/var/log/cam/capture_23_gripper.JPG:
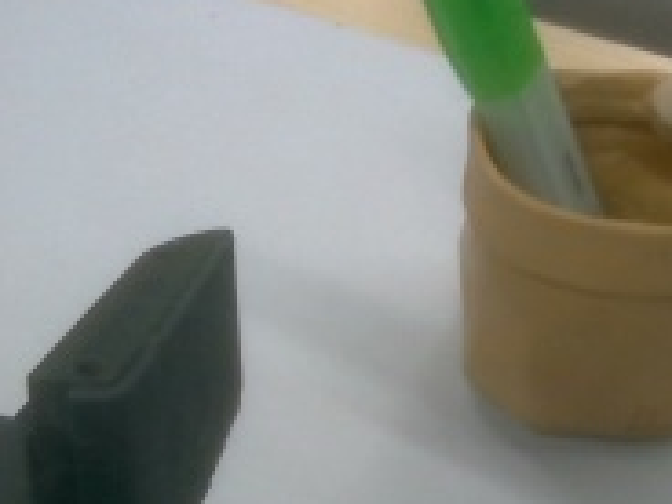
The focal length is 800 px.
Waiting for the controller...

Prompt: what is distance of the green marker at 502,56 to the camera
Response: In this image, the depth of the green marker at 502,56 is roughly 17.5 cm.

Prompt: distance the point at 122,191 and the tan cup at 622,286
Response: The real-world distance between the point at 122,191 and the tan cup at 622,286 is approximately 18.8 cm.

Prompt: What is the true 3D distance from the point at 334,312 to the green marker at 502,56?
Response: A straight line from the point at 334,312 to the green marker at 502,56 would be 10.3 cm long.

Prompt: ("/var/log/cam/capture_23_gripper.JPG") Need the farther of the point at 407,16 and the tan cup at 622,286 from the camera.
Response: Of the two, the point at 407,16 and the tan cup at 622,286, the farther is the point at 407,16.

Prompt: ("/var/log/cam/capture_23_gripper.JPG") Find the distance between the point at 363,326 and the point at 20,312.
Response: The distance separating the point at 363,326 and the point at 20,312 is roughly 10.4 cm.

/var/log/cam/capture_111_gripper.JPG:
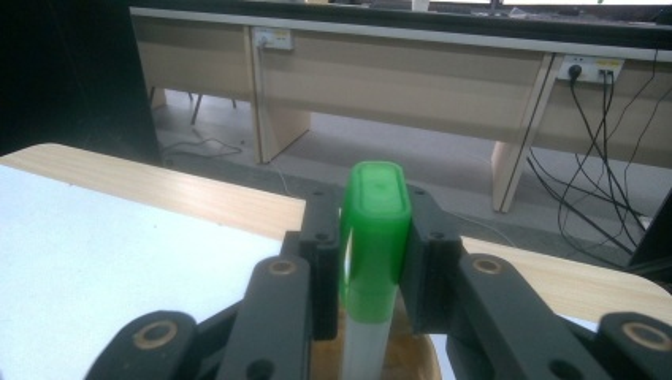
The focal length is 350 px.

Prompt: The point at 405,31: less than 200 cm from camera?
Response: yes

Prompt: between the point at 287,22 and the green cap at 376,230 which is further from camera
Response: Of the point at 287,22 and the green cap at 376,230, the more remote from the camera is the point at 287,22.

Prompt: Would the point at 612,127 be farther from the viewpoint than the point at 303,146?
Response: no

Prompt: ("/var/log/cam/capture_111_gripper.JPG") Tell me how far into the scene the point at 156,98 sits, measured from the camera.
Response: The camera sees the point at 156,98 at a depth of 244.2 cm.

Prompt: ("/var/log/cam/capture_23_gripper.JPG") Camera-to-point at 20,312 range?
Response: Seen from the camera, the point at 20,312 lies at a depth of 25.1 cm.

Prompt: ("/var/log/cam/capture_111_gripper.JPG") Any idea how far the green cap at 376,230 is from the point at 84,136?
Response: The point at 84,136 lies at a distance from the green cap at 376,230 of about 143.3 cm.

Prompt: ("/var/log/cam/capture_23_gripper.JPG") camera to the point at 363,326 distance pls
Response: Looking through the camera, the point at 363,326 is about 24.4 cm away.

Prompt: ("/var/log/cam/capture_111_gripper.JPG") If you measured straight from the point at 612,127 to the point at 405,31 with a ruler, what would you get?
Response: The point at 612,127 and the point at 405,31 sit about 85.3 cm from each other.

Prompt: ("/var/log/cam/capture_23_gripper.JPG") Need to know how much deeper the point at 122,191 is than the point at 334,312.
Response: The depth offset of the point at 122,191 relative to the point at 334,312 is 4.3 cm.

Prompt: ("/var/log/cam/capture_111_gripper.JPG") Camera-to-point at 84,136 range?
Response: The z-distance from the camera to the point at 84,136 is 119.3 cm.

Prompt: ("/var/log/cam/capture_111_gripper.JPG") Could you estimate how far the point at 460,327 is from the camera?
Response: The camera is separated from the point at 460,327 by 7.1 cm.

